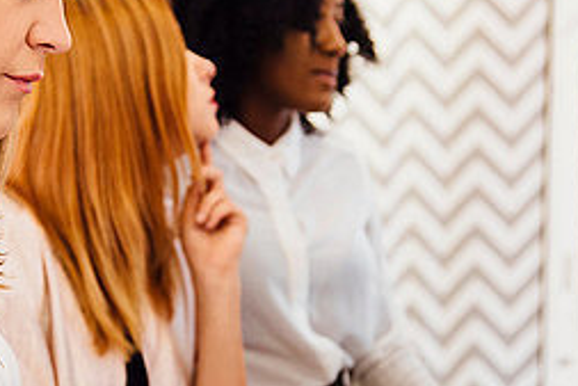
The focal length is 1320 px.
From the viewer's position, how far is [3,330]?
152cm

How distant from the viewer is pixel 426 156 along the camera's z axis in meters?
3.88

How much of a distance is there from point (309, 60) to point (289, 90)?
6cm

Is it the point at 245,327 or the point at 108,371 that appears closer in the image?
the point at 108,371

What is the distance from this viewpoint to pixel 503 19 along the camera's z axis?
12.7ft

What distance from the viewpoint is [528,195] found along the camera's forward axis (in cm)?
389

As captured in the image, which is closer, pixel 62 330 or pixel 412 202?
pixel 62 330

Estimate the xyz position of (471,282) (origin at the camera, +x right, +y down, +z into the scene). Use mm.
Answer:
(539, 263, 3883)

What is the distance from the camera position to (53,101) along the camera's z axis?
167 cm

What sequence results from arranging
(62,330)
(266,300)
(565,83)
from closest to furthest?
(62,330) → (266,300) → (565,83)

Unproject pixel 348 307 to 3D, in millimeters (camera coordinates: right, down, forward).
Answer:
(96, 184, 2119)

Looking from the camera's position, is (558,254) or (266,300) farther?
(558,254)

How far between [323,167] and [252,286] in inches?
10.9

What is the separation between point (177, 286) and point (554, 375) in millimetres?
2266

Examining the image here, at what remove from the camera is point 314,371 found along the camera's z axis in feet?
6.60

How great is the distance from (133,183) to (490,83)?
7.72 ft

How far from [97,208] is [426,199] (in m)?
2.34

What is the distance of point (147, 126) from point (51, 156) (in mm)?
128

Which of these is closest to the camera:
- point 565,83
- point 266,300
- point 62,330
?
point 62,330

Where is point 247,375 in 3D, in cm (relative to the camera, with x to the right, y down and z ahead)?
(-6, 28, 200)

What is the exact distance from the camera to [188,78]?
1.79 meters

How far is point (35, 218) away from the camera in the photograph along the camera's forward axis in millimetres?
1619

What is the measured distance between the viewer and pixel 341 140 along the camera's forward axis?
2265 millimetres
